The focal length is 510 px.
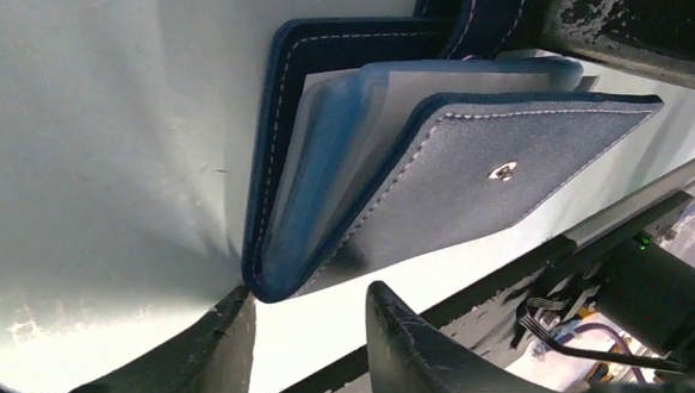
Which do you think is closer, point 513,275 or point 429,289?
point 429,289

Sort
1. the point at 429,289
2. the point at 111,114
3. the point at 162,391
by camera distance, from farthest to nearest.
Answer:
the point at 429,289 → the point at 111,114 → the point at 162,391

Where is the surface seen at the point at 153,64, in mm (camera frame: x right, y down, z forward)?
(-36, -24, 94)

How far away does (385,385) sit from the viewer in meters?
0.101

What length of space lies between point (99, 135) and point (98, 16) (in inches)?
0.85

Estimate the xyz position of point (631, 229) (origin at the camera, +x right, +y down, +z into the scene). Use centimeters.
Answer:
(19.7, 2.3, 36.9)

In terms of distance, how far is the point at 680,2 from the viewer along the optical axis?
123 mm

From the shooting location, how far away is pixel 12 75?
7.9 cm

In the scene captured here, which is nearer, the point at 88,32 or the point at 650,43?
the point at 88,32

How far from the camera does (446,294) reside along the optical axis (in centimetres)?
24.7

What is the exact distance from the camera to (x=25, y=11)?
76mm

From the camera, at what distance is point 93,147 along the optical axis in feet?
0.308

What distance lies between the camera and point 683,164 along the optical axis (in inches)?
15.63

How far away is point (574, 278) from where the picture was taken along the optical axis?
1.098 ft

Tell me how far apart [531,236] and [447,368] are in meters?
0.208

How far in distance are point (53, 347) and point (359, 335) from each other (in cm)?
12.6

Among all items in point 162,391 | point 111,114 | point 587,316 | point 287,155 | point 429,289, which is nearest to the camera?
point 162,391

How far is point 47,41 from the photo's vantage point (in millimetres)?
80

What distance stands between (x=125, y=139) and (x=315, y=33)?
4.5 centimetres

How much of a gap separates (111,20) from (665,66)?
12.1cm

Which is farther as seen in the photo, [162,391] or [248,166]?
[248,166]

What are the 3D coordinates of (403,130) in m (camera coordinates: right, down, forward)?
(0.012, -0.014, 0.112)

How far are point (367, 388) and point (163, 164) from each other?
179 millimetres
